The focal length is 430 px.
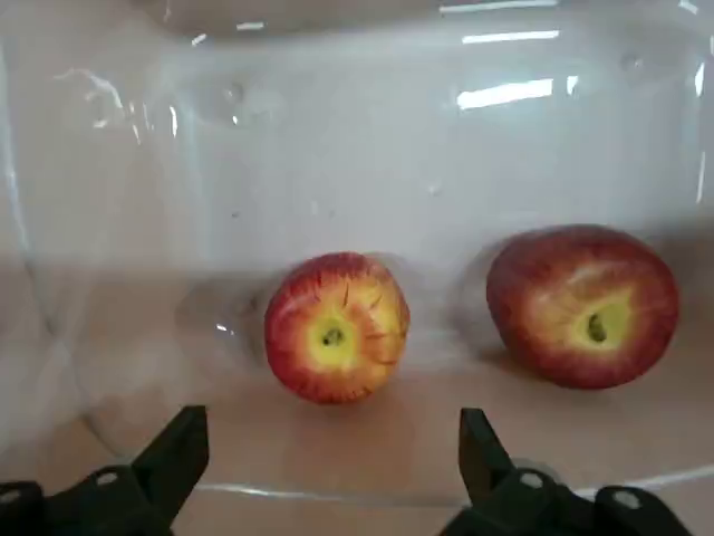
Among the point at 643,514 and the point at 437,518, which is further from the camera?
the point at 437,518

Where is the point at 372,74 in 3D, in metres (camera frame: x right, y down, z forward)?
(0.007, -0.103, 0.221)

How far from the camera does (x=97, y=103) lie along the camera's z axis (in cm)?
19.0

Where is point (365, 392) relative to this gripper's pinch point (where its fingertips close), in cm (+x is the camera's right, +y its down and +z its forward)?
(1.1, 0.3, 3.9)

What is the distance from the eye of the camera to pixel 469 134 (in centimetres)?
22.6

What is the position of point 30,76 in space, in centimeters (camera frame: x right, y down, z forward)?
(-11.6, -7.0, 15.2)

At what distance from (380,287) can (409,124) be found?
0.093 m

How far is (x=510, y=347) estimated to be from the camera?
20.8cm

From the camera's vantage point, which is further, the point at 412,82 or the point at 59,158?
the point at 412,82

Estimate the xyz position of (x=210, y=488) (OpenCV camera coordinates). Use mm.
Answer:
(-58, 83, 166)

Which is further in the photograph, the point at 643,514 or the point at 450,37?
the point at 450,37

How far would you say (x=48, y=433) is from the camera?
0.148 metres

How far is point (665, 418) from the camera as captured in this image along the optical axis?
0.606 ft

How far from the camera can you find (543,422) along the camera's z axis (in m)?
0.191

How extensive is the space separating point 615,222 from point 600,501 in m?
0.185

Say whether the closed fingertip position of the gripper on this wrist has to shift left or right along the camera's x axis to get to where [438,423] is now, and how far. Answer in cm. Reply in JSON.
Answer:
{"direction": "right", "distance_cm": 4.5}

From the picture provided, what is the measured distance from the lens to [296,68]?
221 millimetres

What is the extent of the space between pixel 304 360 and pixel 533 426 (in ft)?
0.344

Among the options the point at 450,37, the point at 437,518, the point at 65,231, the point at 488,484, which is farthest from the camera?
the point at 450,37

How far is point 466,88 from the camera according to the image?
0.728ft

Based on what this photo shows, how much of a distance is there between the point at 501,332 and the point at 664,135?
0.136 meters

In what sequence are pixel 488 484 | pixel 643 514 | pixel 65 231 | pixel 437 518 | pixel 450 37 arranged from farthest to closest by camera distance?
pixel 450 37
pixel 65 231
pixel 437 518
pixel 488 484
pixel 643 514

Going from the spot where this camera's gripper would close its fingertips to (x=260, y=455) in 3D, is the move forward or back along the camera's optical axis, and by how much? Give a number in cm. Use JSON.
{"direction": "forward", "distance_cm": 2.7}

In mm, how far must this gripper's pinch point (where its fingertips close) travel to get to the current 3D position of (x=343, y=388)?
36

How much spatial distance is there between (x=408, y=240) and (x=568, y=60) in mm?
122

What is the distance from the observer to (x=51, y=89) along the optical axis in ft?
0.534

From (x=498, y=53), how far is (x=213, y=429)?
23.2 cm
